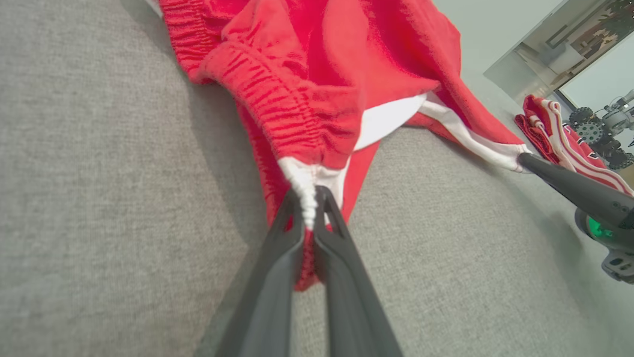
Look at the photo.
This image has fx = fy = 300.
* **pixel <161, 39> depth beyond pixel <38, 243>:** 71mm
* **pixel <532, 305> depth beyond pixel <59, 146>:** 94mm
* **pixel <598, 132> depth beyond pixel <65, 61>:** 2664mm
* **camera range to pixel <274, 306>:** 60mm
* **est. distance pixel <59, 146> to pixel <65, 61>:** 45mm
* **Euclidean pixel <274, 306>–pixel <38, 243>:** 75mm
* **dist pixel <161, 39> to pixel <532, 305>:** 272mm
